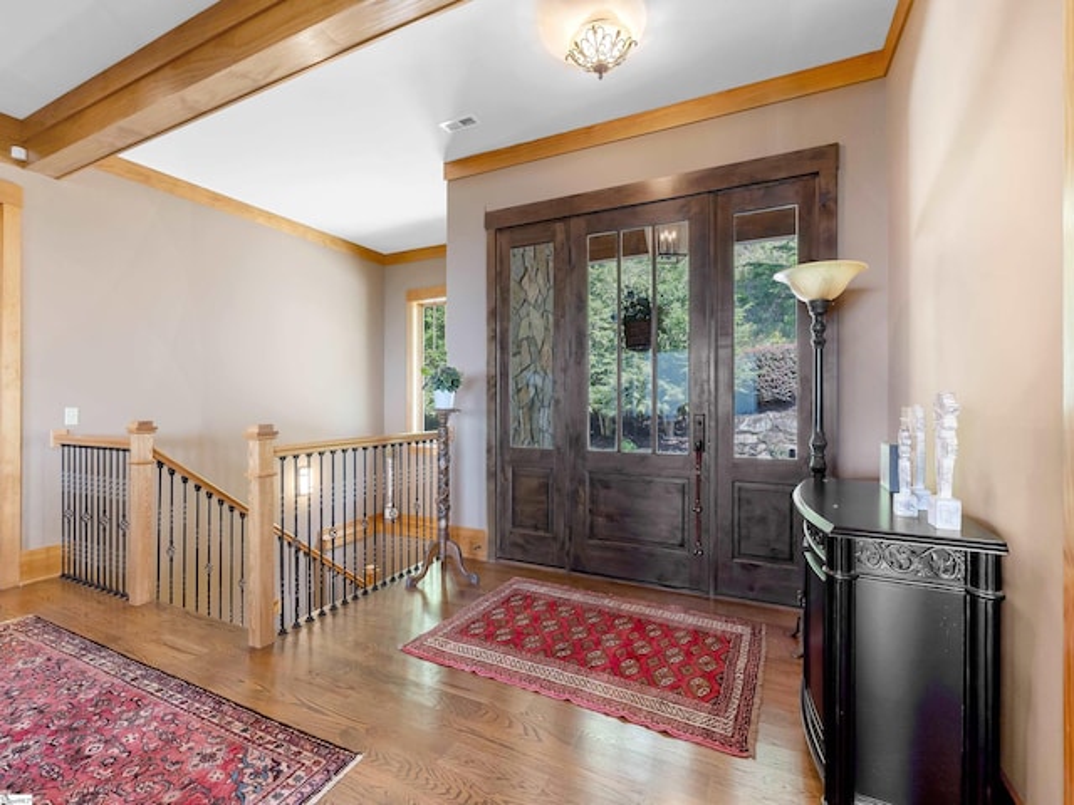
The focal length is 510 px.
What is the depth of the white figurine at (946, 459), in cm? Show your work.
Edges: (945, 392), (944, 531)
Actual span ~ 38.6 cm
Span in the image = sqrt((945 - 944)**2 + (531 - 392)**2) = 139 px
Distance from the camera = focal length * actual span / span in the image = 510 * 38.6 / 139 = 141.6 cm
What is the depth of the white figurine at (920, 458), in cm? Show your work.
Edges: (916, 404), (922, 512)
Actual span ~ 36.0 cm
Span in the image = sqrt((922 - 916)**2 + (512 - 404)**2) = 108 px
Distance from the camera = focal length * actual span / span in the image = 510 * 36.0 / 108 = 170.0 cm
